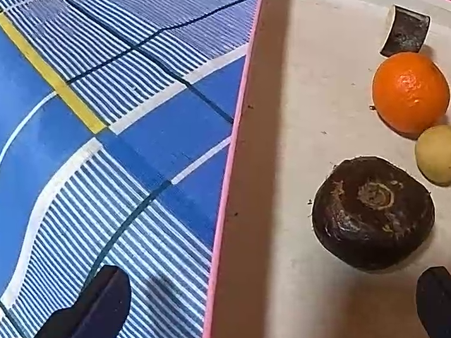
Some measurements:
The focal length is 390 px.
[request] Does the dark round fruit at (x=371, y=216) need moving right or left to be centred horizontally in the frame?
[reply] Left.
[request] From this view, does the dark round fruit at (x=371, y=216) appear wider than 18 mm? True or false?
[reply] True.
